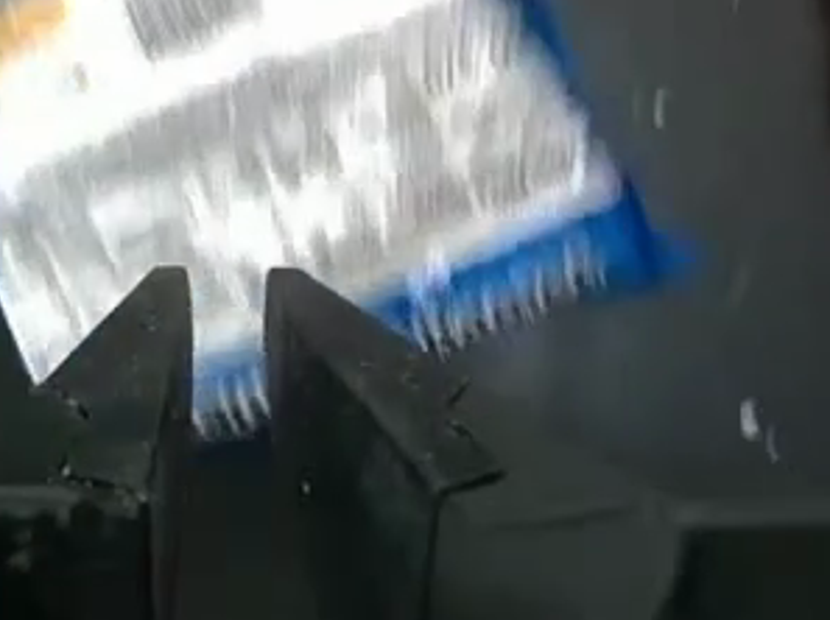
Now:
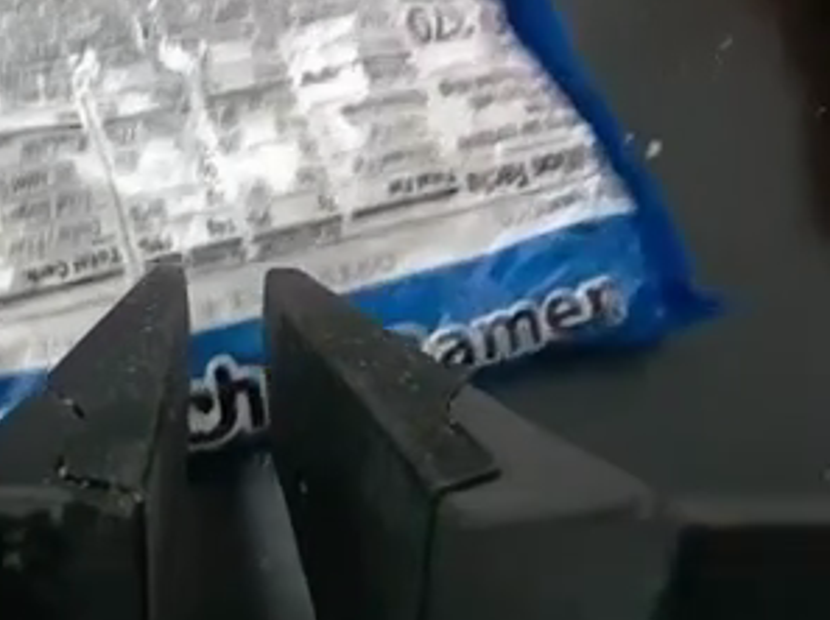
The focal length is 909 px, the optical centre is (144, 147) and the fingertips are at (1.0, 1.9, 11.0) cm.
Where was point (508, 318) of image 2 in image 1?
[512, 302]
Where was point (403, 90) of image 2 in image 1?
[424, 132]
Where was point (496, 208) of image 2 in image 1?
[502, 216]
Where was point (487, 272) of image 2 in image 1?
[495, 269]
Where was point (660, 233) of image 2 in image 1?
[638, 215]
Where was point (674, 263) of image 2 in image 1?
[646, 243]
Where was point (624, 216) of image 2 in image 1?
[608, 208]
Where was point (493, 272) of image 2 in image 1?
[500, 268]
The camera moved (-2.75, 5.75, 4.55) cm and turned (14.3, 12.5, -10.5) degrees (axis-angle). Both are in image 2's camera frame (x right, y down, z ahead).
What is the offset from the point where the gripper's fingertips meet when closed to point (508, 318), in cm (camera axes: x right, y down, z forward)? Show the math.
In image 1: (512, 302)
Lens distortion: small
Corrected for the turn = (512, 302) rotated by (-14.3, -12.5, 10.5) degrees = (262, 584)
Disparity in y = 584 − 318 = 266 px
Pixels from centre = 584 − 147 = 437 px
Depth = (focal length × move down − pixels from centre × move ahead) ÷ disparity = (909 × 5.75 − 437 × 4.55) ÷ 266 = (5226.75 − 1988.35) ÷ 266 = 3238.4 ÷ 266 = 12.2 cm
Right of the camera = (x − centre x) × depth ÷ focal length = (508 − 144) × 12.2 ÷ 909 = 4.9 cm
Down from the camera = (y − centre y) × depth ÷ focal length = (318 − 147) × 12.2 ÷ 909 = 2.3 cm
From the fingertips = (right, down, depth) − fingertips = (4.9, 2.3, 12.2) − (1.0, 1.9, 11.0) = (3.9, 0.4, 1.2) cm
Would closing now pinch that exact spot? maybe
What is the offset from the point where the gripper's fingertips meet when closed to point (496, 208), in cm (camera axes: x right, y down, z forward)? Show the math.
In image 1: (502, 216)
Lens distortion: small
Corrected for the turn = (502, 216) rotated by (-14.3, -12.5, 10.5) degrees = (263, 490)
Disparity in y = 490 − 208 = 282 px
Pixels from centre = 490 − 147 = 343 px
Depth = (focal length × move down − pixels from centre × move ahead) ÷ disparity = (909 × 5.75 − 343 × 4.55) ÷ 282 = (5226.75 − 1560.65) ÷ 282 = 3666.1 ÷ 282 = 13.0 cm
Right of the camera = (x − centre x) × depth ÷ focal length = (496 − 144) × 13.0 ÷ 909 = 5.0 cm
Down from the camera = (y − centre y) × depth ÷ focal length = (208 − 147) × 13.0 ÷ 909 = 0.9 cm
From the fingertips = (right, down, depth) − fingertips = (5.0, 0.9, 13.0) − (1.0, 1.9, 11.0) = (4.0, -1.0, 2.0) cm
Would closing now pinch that exact spot? no
